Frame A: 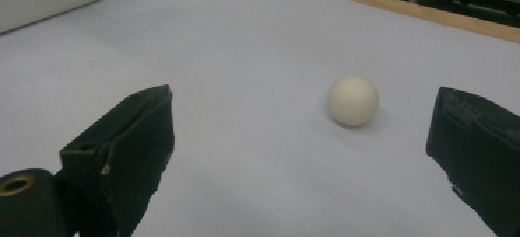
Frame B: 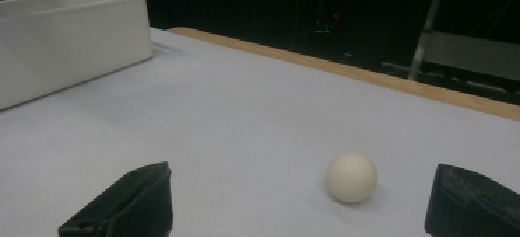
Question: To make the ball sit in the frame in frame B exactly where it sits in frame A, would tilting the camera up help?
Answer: no

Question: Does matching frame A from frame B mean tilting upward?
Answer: no

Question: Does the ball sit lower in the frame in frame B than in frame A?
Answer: yes

